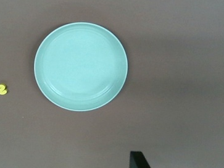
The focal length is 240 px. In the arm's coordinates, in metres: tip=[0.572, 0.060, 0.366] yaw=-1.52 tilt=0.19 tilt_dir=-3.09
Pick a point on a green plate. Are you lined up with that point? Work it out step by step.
Green plate: pixel (80, 65)
Where the gripper would land: (70, 46)
Offset right in the image ~ 0.023 m
Offset up in the image ~ -0.042 m
Image right, in the arm's axes = (cos(yaw), sin(yaw)) = (cos(-1.52), sin(-1.52)) = (0.051, -0.999)
Image up, in the arm's axes = (-sin(yaw), cos(yaw)) = (0.999, 0.051)
Move = offset right * image right + offset up * image up = 0.023 * (0.051, -0.999) + (-0.042) * (0.999, 0.051) = (-0.041, -0.025) m
New position = tip + move = (0.572, 0.060) + (-0.041, -0.025) = (0.531, 0.035) m
Distance to move = sqrt((-0.041)**2 + (-0.025)**2) = 0.048 m
Lined up (within 0.02 m)? 0.048 >= 0.02, so no
